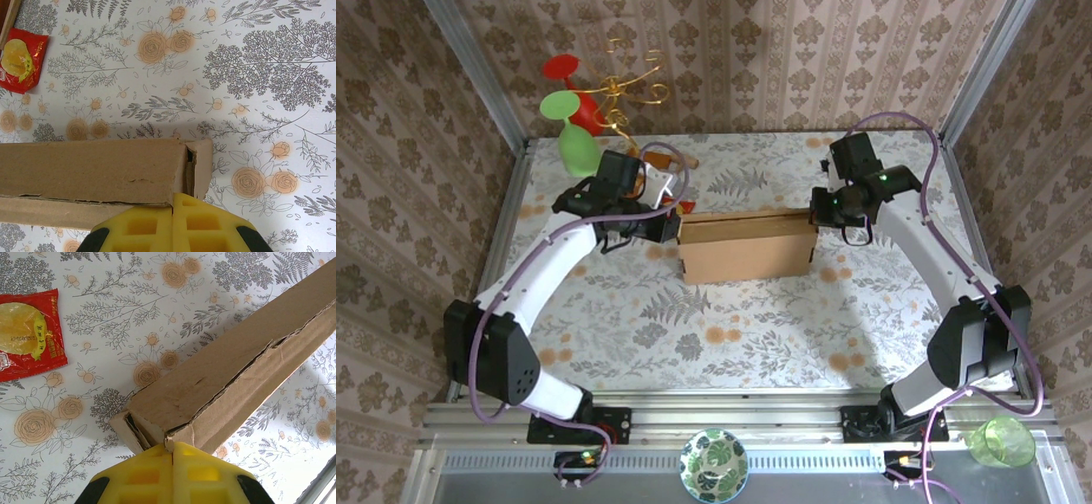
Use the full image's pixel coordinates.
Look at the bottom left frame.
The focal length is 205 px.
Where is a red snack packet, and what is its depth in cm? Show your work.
Location: (26, 335)
Endpoints: (25, 295), (34, 375)
Size in the image = √((34 − 25)² + (375 − 295)²) = 81 px
Real size ≈ 9.6 cm
Distance from the camera = focal length × real size / size in the image = 205 × 9.6 / 81 = 24.3 cm
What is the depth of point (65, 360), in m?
0.237
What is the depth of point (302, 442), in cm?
36.9
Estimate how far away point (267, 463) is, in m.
0.336
